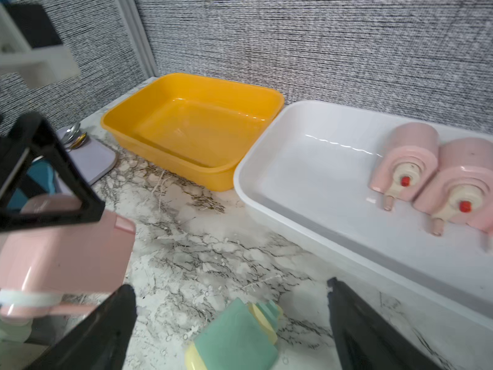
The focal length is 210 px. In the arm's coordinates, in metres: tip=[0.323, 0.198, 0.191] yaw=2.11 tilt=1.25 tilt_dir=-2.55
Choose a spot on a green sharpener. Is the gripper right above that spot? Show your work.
Green sharpener: pixel (234, 343)
Where the gripper would land: (248, 341)
Offset right in the image ≈ -0.012 m
Offset up in the image ≈ 0.000 m
Image right, in the arm's axes = (cos(yaw), sin(yaw)) = (cos(2.11), sin(2.11)) = (-0.513, 0.858)
Image up, in the arm's axes = (-sin(yaw), cos(yaw)) = (-0.858, -0.513)
Move = offset right * image right + offset up * image up = -0.012 * (-0.513, 0.858) + 0.000 * (-0.858, -0.513) = (0.006, -0.010) m
New position = tip + move = (0.323, 0.198) + (0.006, -0.010) = (0.329, 0.188) m
Distance to move = sqrt(0.006^2 + (-0.010)^2) = 0.012 m
Lined up (within 0.02 m)? 0.012 < 0.02, so yes
